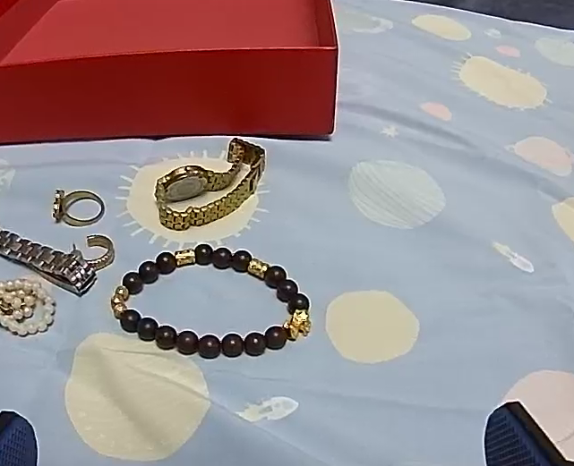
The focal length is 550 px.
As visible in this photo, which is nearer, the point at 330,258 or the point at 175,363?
the point at 175,363

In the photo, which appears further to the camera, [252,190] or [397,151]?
[397,151]

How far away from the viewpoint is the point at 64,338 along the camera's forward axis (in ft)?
0.628

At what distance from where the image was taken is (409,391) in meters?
0.182

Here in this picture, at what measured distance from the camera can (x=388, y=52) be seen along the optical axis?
36.5 cm

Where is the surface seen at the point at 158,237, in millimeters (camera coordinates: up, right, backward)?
(-2, -55, -233)

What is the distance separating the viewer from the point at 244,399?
17.7 cm

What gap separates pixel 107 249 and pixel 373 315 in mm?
112

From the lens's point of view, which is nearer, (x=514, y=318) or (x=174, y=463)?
(x=174, y=463)

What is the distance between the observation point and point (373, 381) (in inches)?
7.26

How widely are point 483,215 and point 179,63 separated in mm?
160

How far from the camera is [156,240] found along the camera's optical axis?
23.1 cm

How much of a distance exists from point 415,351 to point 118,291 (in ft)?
0.374

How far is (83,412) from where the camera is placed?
6.66 inches

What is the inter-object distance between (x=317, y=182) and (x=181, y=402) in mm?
128

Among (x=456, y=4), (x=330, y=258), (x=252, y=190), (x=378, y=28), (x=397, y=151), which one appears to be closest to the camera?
(x=330, y=258)

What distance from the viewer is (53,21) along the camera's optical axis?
0.408 m

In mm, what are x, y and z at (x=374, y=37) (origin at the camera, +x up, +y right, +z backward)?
(143, 65, -381)

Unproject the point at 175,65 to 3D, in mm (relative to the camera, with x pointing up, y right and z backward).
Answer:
(81, -53, -252)

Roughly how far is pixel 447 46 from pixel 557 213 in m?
0.185

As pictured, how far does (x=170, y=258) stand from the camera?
21.6cm

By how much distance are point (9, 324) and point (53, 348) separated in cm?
2.1

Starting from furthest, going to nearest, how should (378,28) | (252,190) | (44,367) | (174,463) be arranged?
1. (378,28)
2. (252,190)
3. (44,367)
4. (174,463)
